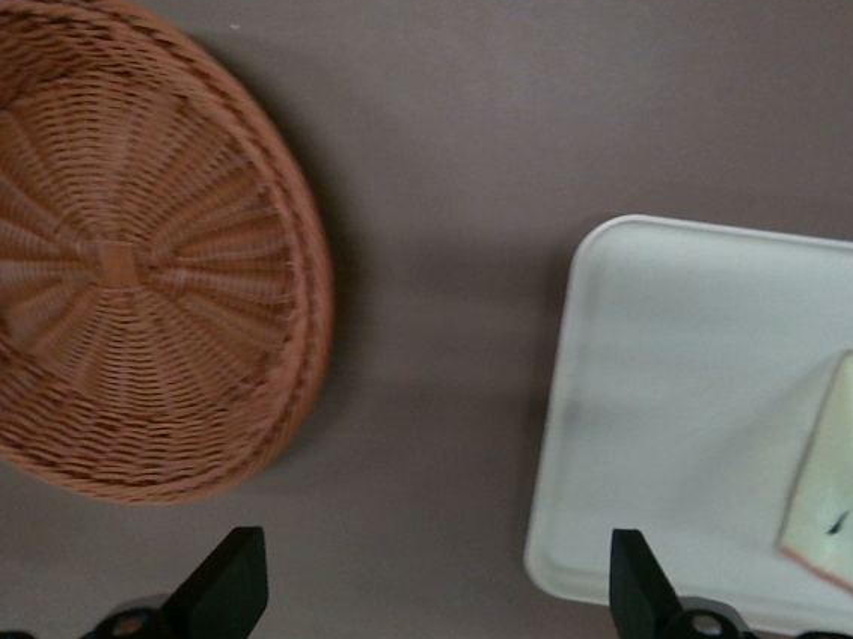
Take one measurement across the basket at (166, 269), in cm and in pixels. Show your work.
Real span ≈ 27.1 cm
Edges: (166, 24), (166, 501)
Apparent span = 501 − 24 = 477 px
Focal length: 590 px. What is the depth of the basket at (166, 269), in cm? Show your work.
Distance from the camera = focal length × real span / apparent span = 590 × 27.1 / 477 = 33.5 cm
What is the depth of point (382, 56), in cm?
32.1
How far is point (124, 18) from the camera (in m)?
0.273
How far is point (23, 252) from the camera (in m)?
0.366
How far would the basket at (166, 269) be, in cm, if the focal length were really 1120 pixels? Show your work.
Distance from the camera = focal length × real span / apparent span = 1120 × 27.1 / 477 = 63.6 cm
